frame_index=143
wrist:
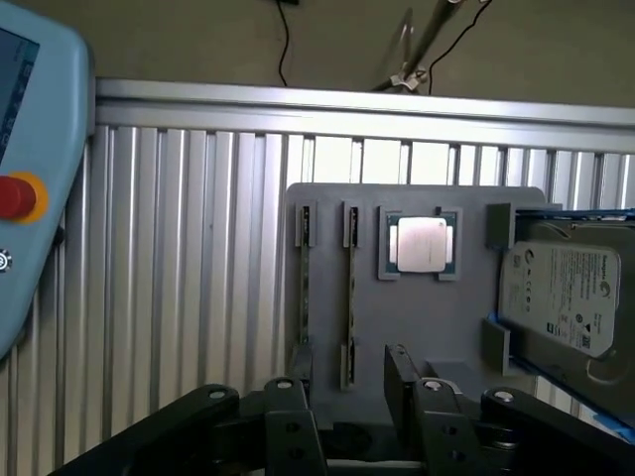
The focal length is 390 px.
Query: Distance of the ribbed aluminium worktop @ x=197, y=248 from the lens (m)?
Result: 0.321 m
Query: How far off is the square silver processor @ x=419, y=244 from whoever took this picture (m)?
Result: 0.301 m
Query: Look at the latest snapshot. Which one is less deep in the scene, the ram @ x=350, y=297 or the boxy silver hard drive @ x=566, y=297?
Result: the boxy silver hard drive
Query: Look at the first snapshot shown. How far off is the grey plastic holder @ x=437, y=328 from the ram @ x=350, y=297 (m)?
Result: 0.077 m
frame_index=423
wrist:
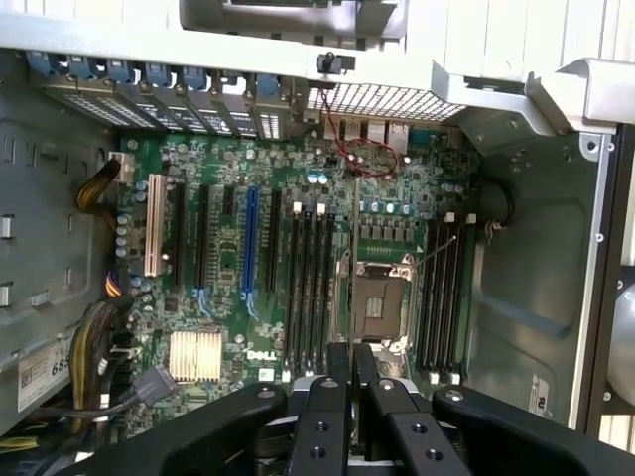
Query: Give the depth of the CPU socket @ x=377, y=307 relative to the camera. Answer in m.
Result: 0.361 m
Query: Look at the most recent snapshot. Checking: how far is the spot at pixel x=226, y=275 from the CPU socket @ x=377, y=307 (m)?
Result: 0.140 m
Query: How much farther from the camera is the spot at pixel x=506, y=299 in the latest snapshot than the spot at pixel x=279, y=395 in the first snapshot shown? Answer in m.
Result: 0.218 m
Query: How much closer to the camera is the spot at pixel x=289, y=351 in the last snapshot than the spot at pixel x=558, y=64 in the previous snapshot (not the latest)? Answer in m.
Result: 0.778 m
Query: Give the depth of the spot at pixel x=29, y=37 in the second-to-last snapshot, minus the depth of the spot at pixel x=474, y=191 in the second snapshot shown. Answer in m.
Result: -0.091 m
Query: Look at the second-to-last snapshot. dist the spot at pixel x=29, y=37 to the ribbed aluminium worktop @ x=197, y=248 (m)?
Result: 0.187 m
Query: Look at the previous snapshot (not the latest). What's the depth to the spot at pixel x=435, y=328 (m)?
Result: 0.318 m
